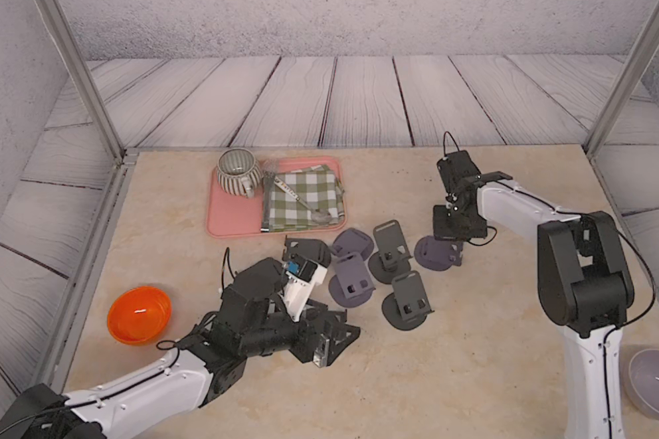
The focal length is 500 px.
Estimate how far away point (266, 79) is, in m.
1.127
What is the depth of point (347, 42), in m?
1.064
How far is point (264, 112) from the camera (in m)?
1.195
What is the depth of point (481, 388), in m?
0.866
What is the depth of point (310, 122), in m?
1.219
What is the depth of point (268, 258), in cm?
101.4
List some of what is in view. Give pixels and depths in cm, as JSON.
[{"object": "green checkered cloth", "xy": [319, 187], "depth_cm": 114.4}, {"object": "white handled spoon", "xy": [323, 216], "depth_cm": 107.8}]
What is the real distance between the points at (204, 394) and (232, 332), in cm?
8.4
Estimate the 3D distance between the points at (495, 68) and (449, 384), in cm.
66.8
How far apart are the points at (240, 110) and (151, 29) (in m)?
0.264
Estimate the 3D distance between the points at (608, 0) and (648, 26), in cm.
10.8
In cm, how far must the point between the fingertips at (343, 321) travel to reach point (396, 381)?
16.2
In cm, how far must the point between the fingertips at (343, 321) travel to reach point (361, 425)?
17.7
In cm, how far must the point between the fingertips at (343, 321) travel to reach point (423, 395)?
19.9
